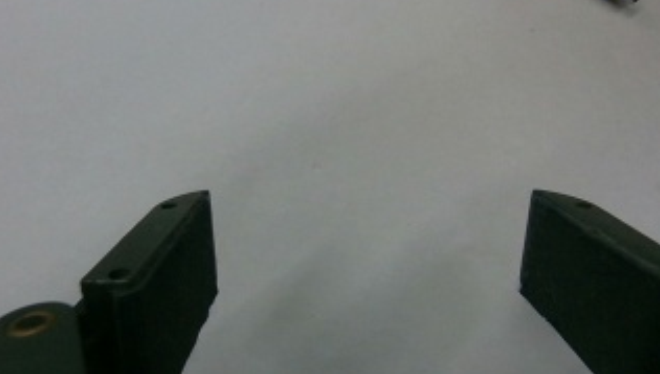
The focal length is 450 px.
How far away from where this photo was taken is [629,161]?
0.132m

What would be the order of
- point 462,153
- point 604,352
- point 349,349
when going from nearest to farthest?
1. point 604,352
2. point 349,349
3. point 462,153

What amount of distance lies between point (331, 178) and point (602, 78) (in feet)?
0.311

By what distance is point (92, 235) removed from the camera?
0.142 metres

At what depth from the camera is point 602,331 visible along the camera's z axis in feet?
0.242

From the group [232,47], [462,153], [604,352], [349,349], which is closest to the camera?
[604,352]

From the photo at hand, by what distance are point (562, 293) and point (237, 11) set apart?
6.06 inches

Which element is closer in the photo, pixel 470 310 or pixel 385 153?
pixel 470 310

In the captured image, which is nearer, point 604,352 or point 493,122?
point 604,352

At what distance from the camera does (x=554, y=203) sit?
0.085 metres

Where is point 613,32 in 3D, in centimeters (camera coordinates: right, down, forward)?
(9.8, -5.3, 15.5)

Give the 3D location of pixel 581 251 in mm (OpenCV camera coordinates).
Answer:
(43, 11, 77)

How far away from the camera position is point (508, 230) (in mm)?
127

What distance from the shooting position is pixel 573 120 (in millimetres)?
141

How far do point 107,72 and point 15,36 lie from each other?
5.2 centimetres

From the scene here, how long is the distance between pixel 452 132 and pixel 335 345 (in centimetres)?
7.4

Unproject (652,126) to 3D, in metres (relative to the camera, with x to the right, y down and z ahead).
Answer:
(0.099, -0.019, 0.137)

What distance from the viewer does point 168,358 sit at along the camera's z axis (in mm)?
73

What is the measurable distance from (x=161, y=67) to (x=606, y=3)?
0.540ft

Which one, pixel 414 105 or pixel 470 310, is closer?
pixel 470 310

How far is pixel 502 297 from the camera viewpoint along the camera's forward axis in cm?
11.9

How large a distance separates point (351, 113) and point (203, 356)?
3.39 inches

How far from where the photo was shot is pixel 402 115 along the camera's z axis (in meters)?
0.148
